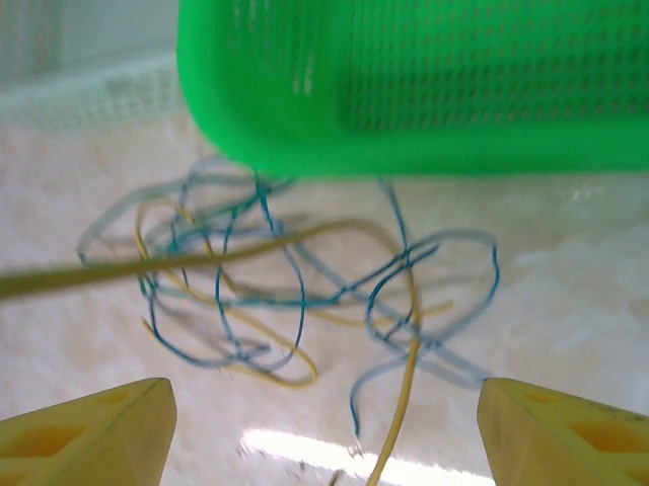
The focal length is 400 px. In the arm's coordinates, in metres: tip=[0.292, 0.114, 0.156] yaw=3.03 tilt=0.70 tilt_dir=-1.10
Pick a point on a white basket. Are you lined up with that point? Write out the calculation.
White basket: at (66, 39)
Going straight down, the gripper lands at: (431, 336)
Gap right in the image ≈ -0.313 m
Gap up in the image ≈ 0.255 m
Image right, in the arm's axes = (cos(yaw), sin(yaw)) = (cos(3.03), sin(3.03)) = (-0.994, 0.111)
Image up, in the arm's axes = (-sin(yaw), cos(yaw)) = (-0.111, -0.994)
Move = gap right × image right + gap up × image up = -0.313 × (-0.994, 0.111) + 0.255 × (-0.111, -0.994) = (0.283, -0.288) m
New position = tip + move = (0.292, 0.114) + (0.283, -0.288) = (0.575, -0.174) m
Distance to move = √(0.283² + (-0.288)²) = 0.404 m
Lined up (within 0.02 m)? 0.404 ≥ 0.02, so no
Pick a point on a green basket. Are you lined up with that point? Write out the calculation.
Green basket: at (300, 86)
Going straight down, the gripper lands at: (431, 336)
Gap right in the image ≈ -0.067 m
Gap up in the image ≈ 0.147 m
Image right, in the arm's axes = (cos(yaw), sin(yaw)) = (cos(3.03), sin(3.03)) = (-0.994, 0.111)
Image up, in the arm's axes = (-sin(yaw), cos(yaw)) = (-0.111, -0.994)
Move = gap right × image right + gap up × image up = -0.067 × (-0.994, 0.111) + 0.147 × (-0.111, -0.994) = (0.050, -0.154) m
New position = tip + move = (0.292, 0.114) + (0.050, -0.154) = (0.342, -0.040) m
Distance to move = √(0.050² + (-0.154)²) = 0.162 m
Lined up (within 0.02 m)? 0.162 ≥ 0.02, so no
